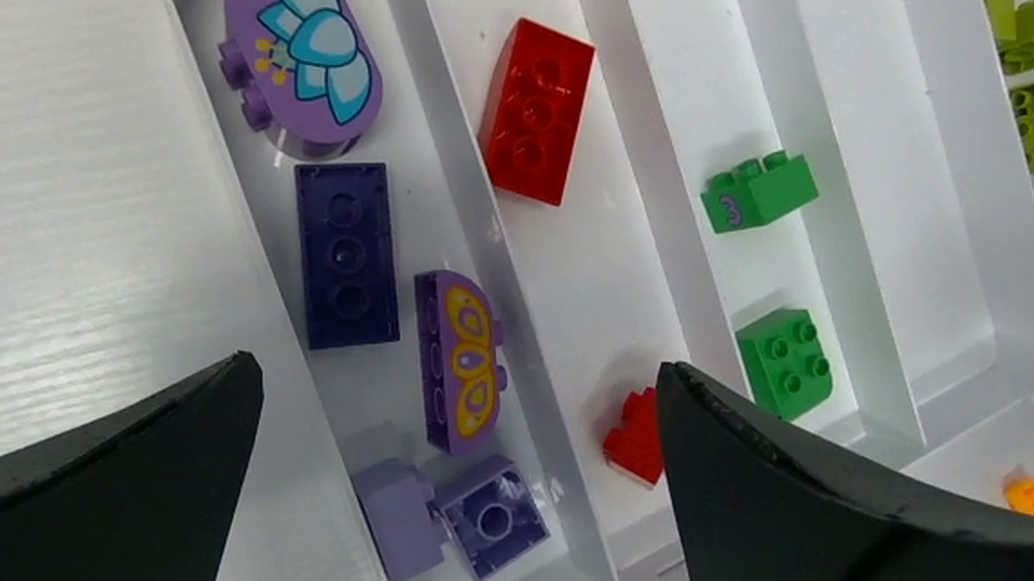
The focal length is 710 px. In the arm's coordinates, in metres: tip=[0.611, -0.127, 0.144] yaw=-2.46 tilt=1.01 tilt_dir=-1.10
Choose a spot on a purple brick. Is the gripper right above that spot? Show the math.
Purple brick: at (489, 509)
Spot straight below the gripper: (368, 363)
Gap right in the picture ≈ 0.043 m
Gap up in the picture ≈ -0.052 m
Picture right, in the arm's axes = (cos(yaw), sin(yaw)) = (cos(-2.46), sin(-2.46)) = (-0.777, -0.630)
Picture up, in the arm's axes = (-sin(yaw), cos(yaw)) = (0.630, -0.777)
Move = gap right × picture right + gap up × picture up = 0.043 × (-0.777, -0.630) + (-0.052) × (0.630, -0.777) = (-0.066, 0.013) m
Target = tip + move = (0.611, -0.127) + (-0.066, 0.013) = (0.545, -0.114) m
Length of the move = √((-0.066)² + 0.013²) = 0.067 m
Lined up (within 0.02 m)? 0.067 ≥ 0.02, so no
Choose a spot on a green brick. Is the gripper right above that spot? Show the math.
Green brick: at (786, 364)
Spot straight below the gripper: (368, 363)
Gap right in the picture ≈ 0.174 m
Gap up in the picture ≈ 0.002 m
Picture right, in the arm's axes = (cos(yaw), sin(yaw)) = (cos(-2.46), sin(-2.46)) = (-0.777, -0.630)
Picture up, in the arm's axes = (-sin(yaw), cos(yaw)) = (0.630, -0.777)
Move = gap right × picture right + gap up × picture up = 0.174 × (-0.777, -0.630) + 0.002 × (0.630, -0.777) = (-0.134, -0.111) m
Target = tip + move = (0.611, -0.127) + (-0.134, -0.111) = (0.477, -0.238) m
Length of the move = √((-0.134)² + (-0.111)²) = 0.174 m
Lined up (within 0.02 m)? 0.174 ≥ 0.02, so no
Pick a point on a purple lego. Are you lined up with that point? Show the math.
Purple lego: at (460, 335)
Spot straight below the gripper: (368, 363)
Gap right in the picture ≈ 0.026 m
Gap up in the picture ≈ 0.010 m
Picture right, in the arm's axes = (cos(yaw), sin(yaw)) = (cos(-2.46), sin(-2.46)) = (-0.777, -0.630)
Picture up, in the arm's axes = (-sin(yaw), cos(yaw)) = (0.630, -0.777)
Move = gap right × picture right + gap up × picture up = 0.026 × (-0.777, -0.630) + 0.010 × (0.630, -0.777) = (-0.014, -0.024) m
Target = tip + move = (0.611, -0.127) + (-0.014, -0.024) = (0.597, -0.151) m
Length of the move = √((-0.014)² + (-0.024)²) = 0.028 m
Lined up (within 0.02 m)? 0.028 ≥ 0.02, so no
